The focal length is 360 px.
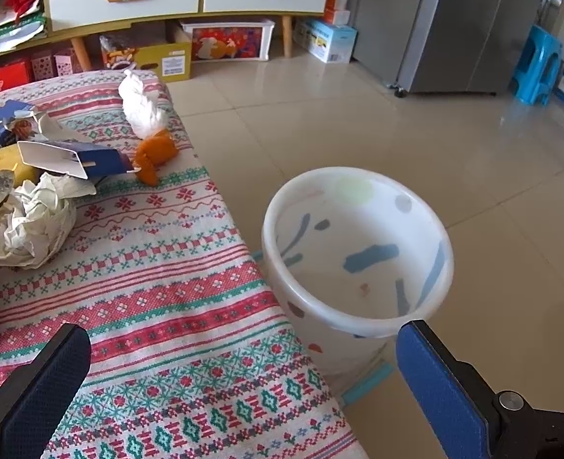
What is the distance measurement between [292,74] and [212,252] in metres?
1.131

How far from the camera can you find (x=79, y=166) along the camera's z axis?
268 millimetres

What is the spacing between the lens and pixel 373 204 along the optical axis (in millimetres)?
410

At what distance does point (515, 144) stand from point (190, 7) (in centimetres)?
135.7

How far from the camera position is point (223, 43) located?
1191 mm

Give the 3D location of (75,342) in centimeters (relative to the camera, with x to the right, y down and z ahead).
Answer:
(-5.0, 2.9, 7.7)

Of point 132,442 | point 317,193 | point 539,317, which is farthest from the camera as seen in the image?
point 539,317

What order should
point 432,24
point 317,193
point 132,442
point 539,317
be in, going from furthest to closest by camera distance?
point 432,24
point 539,317
point 317,193
point 132,442

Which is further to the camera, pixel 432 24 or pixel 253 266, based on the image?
pixel 432 24

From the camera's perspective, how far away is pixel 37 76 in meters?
0.960

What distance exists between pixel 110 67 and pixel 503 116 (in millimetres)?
1664

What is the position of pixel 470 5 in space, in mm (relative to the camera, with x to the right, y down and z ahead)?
(729, -813, 1035)

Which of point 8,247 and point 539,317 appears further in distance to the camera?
point 539,317

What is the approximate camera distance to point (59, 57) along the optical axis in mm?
945

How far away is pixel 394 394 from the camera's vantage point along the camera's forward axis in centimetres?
54.7

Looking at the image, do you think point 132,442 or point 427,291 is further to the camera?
point 427,291

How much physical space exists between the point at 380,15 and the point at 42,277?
1408 mm

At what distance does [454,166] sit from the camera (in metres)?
1.034

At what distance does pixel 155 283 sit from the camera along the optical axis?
0.808 ft

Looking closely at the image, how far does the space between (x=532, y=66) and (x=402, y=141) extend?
1.340 metres

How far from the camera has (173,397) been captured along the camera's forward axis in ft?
0.644

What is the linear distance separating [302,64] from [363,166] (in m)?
0.626

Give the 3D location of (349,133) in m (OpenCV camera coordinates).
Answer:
(0.200, -0.280, 1.033)
